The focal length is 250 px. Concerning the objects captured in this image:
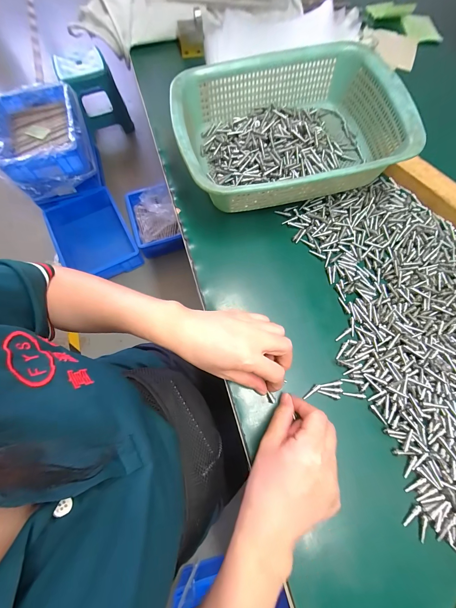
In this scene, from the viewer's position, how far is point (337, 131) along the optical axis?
397mm

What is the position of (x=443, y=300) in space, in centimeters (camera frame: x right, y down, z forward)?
(27.4, -0.4, 32.3)

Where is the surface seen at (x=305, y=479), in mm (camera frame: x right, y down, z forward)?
(64, 145, 210)

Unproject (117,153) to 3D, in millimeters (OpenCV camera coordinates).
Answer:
(-599, -814, 1378)

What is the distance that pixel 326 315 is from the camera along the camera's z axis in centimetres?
32.6

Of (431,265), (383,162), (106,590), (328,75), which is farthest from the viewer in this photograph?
(328,75)

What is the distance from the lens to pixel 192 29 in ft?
1.43

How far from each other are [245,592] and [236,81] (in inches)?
22.49

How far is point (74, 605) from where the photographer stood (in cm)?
13.6

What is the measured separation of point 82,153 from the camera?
994 mm

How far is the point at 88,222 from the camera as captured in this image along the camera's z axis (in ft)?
3.94

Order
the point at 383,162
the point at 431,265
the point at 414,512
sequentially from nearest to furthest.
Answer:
the point at 414,512 < the point at 383,162 < the point at 431,265

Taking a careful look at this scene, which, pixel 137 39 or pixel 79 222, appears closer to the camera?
pixel 137 39

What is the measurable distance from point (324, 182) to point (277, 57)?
0.657ft

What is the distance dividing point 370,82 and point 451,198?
19.8 centimetres

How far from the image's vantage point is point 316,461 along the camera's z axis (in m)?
0.21

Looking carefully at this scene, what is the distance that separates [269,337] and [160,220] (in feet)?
3.26

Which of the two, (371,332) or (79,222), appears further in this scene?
(79,222)

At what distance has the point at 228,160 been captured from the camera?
1.220ft

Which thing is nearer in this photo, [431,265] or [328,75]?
[431,265]

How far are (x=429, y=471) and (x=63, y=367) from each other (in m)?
0.37

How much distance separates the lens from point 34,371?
0.618ft

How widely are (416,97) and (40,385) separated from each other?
2.333ft
